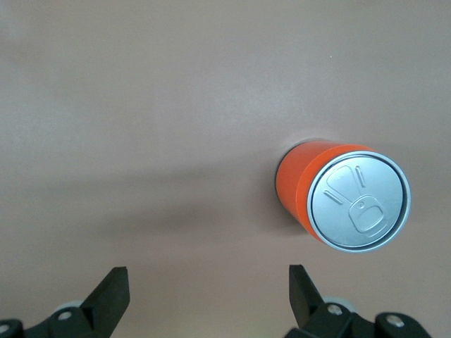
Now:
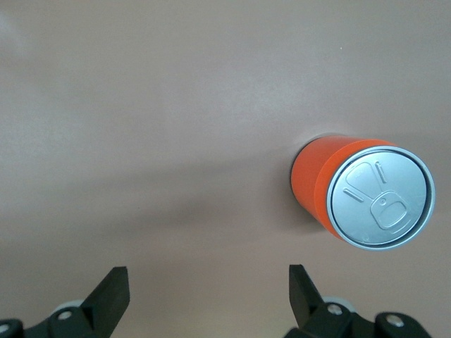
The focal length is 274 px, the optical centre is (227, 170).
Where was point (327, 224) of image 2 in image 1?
[307, 227]
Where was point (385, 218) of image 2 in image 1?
[363, 222]
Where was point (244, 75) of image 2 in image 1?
[235, 76]
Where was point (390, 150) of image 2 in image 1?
[370, 155]
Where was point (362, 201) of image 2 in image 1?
[341, 204]
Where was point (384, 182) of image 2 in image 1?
[363, 186]
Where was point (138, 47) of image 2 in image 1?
[132, 41]
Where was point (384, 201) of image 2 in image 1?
[362, 204]
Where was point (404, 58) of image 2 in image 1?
[390, 71]
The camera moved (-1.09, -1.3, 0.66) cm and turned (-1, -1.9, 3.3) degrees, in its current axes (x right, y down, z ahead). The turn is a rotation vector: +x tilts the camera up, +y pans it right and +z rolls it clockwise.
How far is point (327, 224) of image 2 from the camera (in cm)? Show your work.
Match in image 1: (307, 227)
Lens distortion: small
Without the rotation = (307, 227) rotated by (1, 1.9, -3.3) degrees = (320, 218)
Parallax in x = 320 − 327 = -7 px, too small to triangulate
Depth ≈ 44.5 cm
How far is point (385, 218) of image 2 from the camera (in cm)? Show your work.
Match in image 1: (363, 222)
Lens distortion: small
Without the rotation = (363, 222) rotated by (1, 1.9, -3.3) degrees = (377, 210)
Parallax in x = 377 − 385 = -8 px, too small to triangulate
Depth ≈ 41.9 cm
